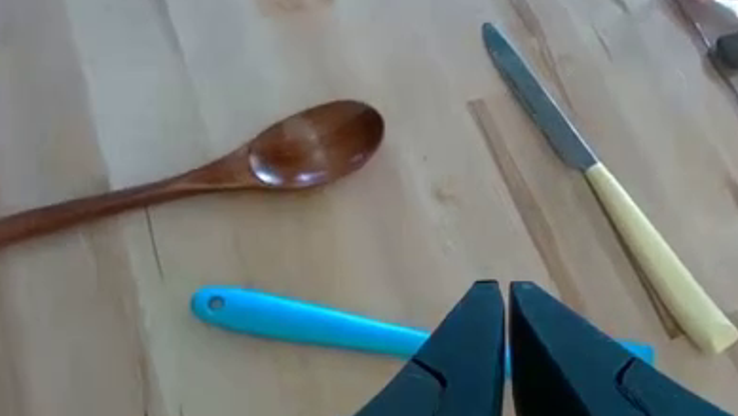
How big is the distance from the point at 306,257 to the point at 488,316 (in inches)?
8.06

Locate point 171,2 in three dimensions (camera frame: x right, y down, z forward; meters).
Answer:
(-0.102, -0.108, 0.341)

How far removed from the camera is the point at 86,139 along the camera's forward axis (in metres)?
0.304

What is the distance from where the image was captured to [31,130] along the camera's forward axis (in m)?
0.304

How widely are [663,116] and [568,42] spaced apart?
0.231 ft

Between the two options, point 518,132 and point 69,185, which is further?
point 518,132

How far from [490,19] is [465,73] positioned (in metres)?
0.043

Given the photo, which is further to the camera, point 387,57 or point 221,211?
point 387,57

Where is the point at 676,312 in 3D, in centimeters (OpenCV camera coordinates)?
(14.9, 5.1, 28.1)

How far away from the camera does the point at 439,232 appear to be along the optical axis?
29.7 centimetres

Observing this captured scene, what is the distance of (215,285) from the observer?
0.278 meters

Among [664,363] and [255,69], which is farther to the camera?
[255,69]

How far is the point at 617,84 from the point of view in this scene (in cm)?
34.2

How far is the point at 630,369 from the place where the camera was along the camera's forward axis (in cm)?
6.9

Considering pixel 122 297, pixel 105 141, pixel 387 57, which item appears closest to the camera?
pixel 122 297

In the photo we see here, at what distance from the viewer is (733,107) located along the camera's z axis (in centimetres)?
34.3

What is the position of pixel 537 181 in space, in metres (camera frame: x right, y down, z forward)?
(0.088, -0.014, 0.312)

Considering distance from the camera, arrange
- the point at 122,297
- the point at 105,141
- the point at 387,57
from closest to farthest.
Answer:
the point at 122,297, the point at 105,141, the point at 387,57

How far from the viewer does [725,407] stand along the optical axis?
26.8cm

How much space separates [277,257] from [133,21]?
14.9cm

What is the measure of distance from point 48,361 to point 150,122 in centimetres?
11.4

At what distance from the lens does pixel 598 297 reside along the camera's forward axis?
0.942 feet

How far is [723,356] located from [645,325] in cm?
4.2
